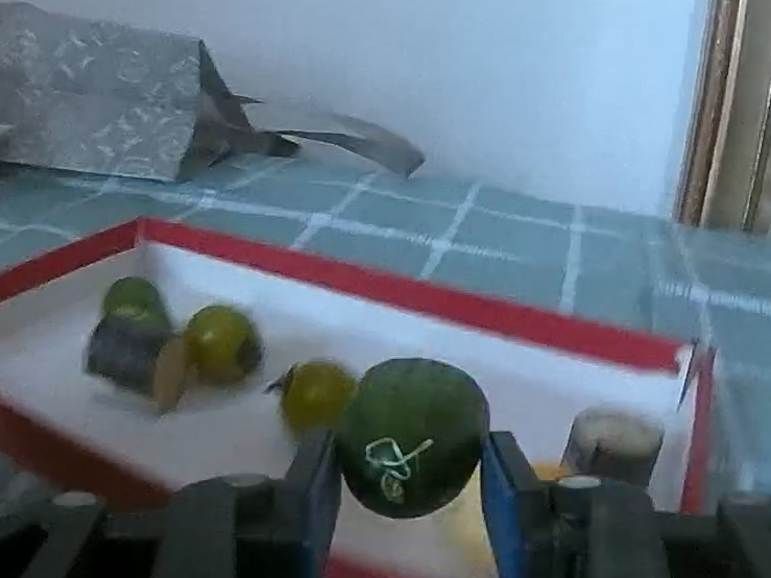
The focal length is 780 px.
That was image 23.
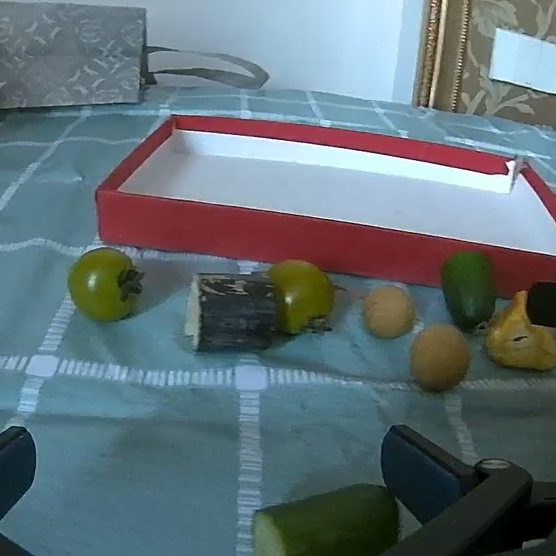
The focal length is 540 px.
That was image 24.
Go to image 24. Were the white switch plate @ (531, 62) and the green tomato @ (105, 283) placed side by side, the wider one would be the white switch plate.
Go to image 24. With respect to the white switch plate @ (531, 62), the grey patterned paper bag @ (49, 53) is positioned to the left in the frame.
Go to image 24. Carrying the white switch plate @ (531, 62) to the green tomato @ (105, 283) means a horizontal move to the left in the frame.
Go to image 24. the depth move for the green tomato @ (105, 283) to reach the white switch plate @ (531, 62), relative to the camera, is farther
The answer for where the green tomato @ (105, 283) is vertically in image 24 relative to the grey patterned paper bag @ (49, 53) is down.
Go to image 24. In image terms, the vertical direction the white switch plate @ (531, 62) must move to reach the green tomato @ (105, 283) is down.
